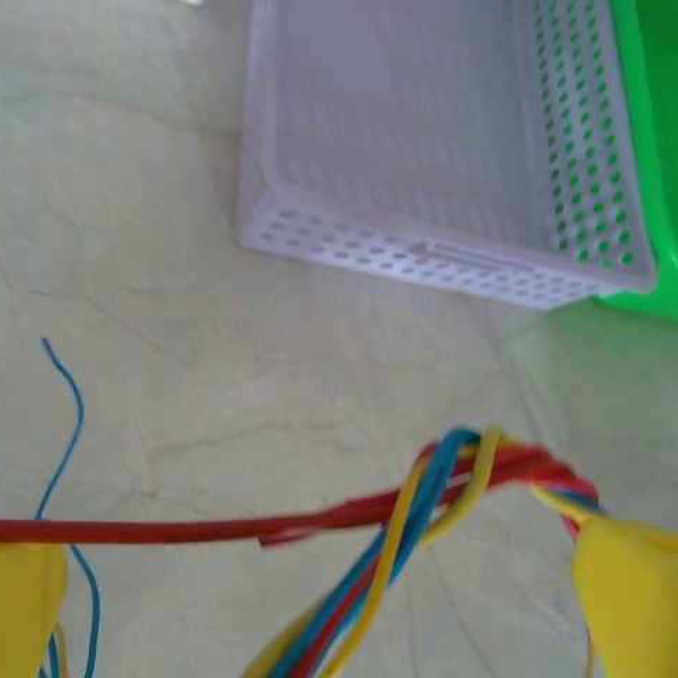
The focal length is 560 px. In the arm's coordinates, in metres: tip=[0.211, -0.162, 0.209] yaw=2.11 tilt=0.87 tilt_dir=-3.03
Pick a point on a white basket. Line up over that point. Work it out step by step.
White basket: at (437, 141)
Spot straight below the gripper: (133, 532)
Error right in the image ~ 0.185 m
Error up in the image ~ 0.266 m
Image right, in the arm's axes = (cos(yaw), sin(yaw)) = (cos(2.11), sin(2.11)) = (-0.513, 0.858)
Image up, in the arm's axes = (-sin(yaw), cos(yaw)) = (-0.858, -0.513)
Move = error right * image right + error up * image up = 0.185 * (-0.513, 0.858) + 0.266 * (-0.858, -0.513) = (-0.323, 0.022) m
Target = tip + move = (0.211, -0.162) + (-0.323, 0.022) = (-0.112, -0.140) m
Distance to move = sqrt((-0.323)**2 + 0.022**2) = 0.324 m
Lined up before the move (within 0.02 m)? 0.324 >= 0.02, so no
